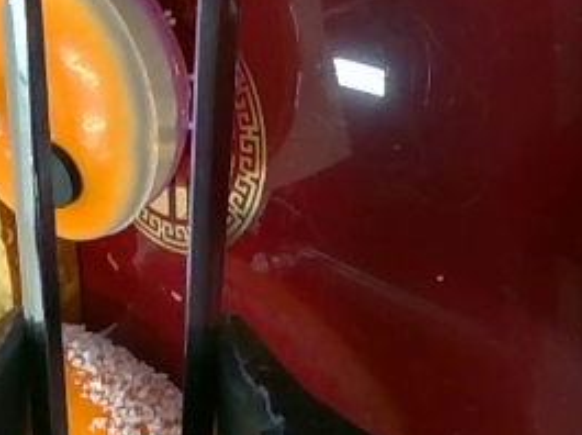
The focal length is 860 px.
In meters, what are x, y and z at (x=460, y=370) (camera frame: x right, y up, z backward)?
(0.032, -0.030, -0.174)

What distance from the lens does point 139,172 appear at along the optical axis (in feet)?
0.596

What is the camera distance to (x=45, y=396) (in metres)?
0.129

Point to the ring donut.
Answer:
[64,95]

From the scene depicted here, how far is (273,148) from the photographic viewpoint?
189 mm

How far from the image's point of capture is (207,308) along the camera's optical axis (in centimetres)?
13.0

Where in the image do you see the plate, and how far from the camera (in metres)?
(558, 130), 0.146 metres

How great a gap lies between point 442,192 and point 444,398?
0.044 meters

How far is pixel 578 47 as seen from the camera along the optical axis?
0.139 m

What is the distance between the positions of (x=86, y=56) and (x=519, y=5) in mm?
82

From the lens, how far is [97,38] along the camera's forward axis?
17.0 cm

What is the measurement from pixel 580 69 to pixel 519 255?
35 mm

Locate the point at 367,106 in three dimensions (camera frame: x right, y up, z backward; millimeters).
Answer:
(14, 21, -169)

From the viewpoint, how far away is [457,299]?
0.169 m

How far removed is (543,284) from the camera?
15.6 cm
